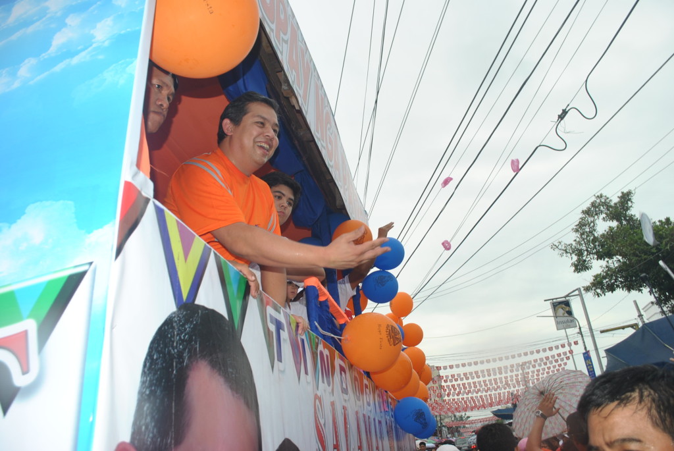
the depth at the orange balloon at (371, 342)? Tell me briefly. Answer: It's 212.4 cm away.
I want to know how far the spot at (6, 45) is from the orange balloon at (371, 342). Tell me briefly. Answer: Around 157.0 cm.
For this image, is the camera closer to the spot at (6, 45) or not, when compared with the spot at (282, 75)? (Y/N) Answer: Y
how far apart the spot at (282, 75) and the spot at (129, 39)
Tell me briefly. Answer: Straight line: 89.9 cm.
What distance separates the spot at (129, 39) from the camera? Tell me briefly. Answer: About 95.3 cm.
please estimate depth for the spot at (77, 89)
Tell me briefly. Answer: The camera is 92.7 cm from the spot at (77, 89).
